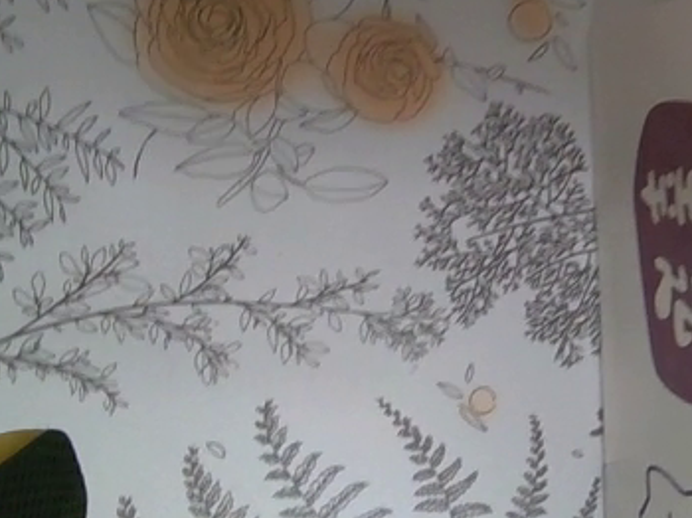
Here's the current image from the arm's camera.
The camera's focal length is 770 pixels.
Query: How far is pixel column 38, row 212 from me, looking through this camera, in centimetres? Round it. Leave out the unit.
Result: 18
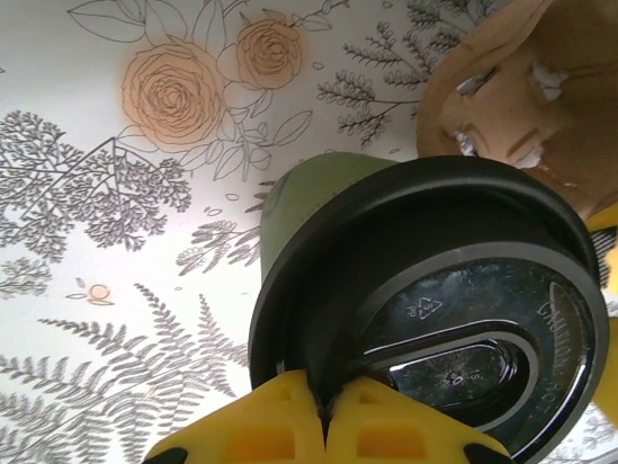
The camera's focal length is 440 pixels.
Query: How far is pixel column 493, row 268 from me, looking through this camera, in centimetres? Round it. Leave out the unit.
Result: 8
